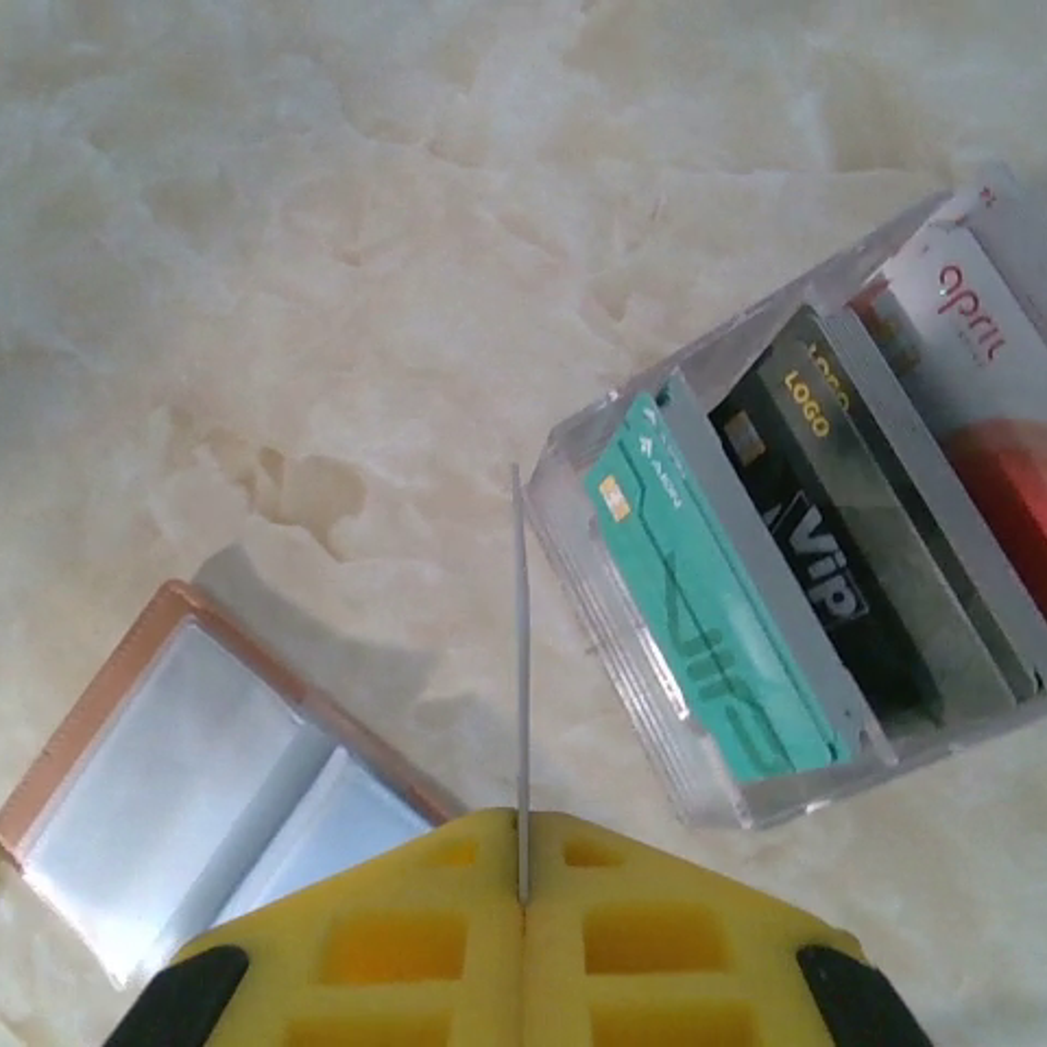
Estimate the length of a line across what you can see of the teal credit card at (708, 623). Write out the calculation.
True span ~ 8.6 cm
Edges: (608, 446), (793, 772)
Span in the image = sqrt((793 - 608)**2 + (772 - 446)**2) = 375 px
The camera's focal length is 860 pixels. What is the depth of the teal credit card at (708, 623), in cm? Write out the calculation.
Depth = focal length * true span / span in the image = 860 * 8.6 / 375 = 19.7 cm
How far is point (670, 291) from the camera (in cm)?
25.1
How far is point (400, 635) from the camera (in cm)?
25.7
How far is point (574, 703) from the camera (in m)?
0.243
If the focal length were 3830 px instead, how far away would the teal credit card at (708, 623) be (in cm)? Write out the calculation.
Depth = focal length * true span / span in the image = 3830 * 8.6 / 375 = 87.8 cm
